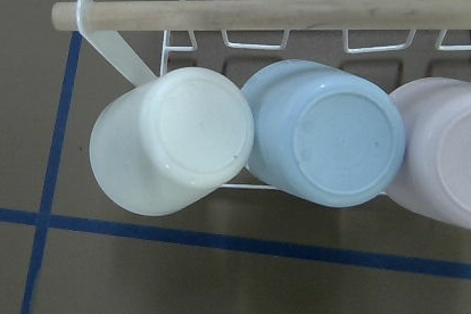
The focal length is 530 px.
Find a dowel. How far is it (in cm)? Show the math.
Location: (447, 13)
Opposite edges: (323, 0), (323, 28)
Size in pixels = 28 - 0 = 28 px
Actual size ≈ 1.2 cm
Distance from the camera = focal length · actual size / size in pixels = 530 · 1.2 / 28 = 22.7 cm
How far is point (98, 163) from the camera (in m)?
0.285
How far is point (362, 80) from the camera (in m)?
0.226
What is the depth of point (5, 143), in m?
0.426
